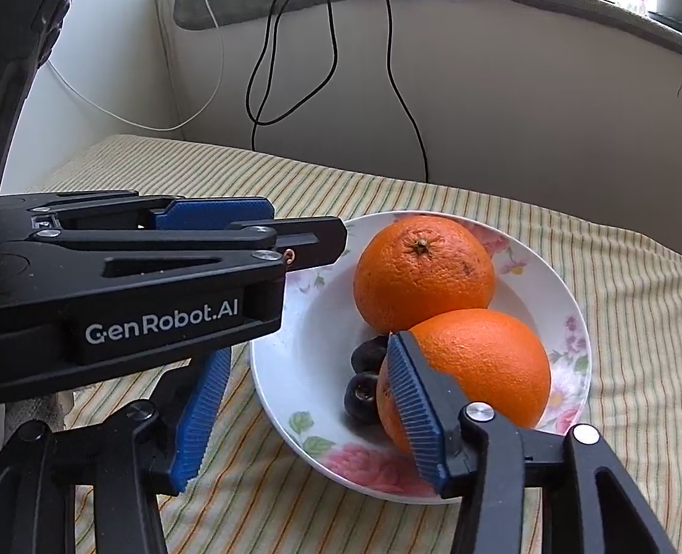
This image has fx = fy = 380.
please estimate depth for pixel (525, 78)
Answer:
Roughly 13.6 inches
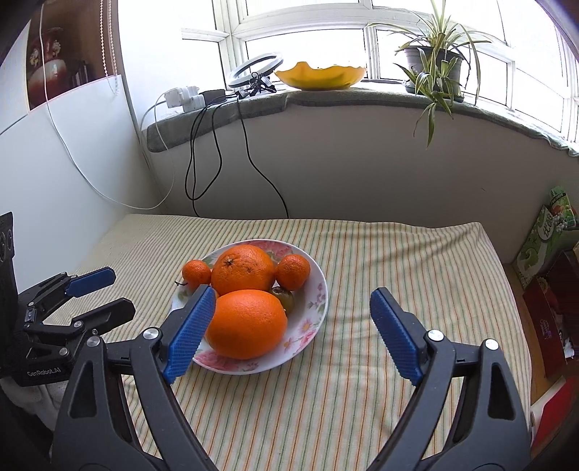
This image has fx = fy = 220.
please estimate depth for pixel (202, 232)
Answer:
Roughly 15.1 inches
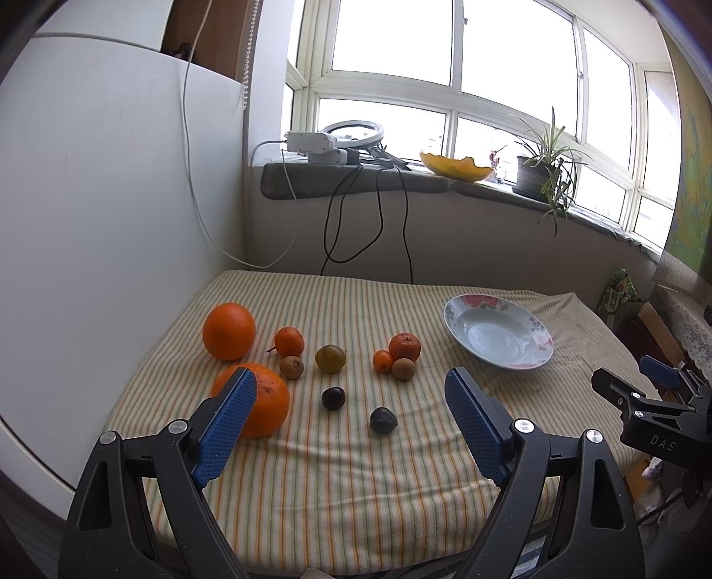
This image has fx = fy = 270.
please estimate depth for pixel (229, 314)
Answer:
Roughly 11.5 inches
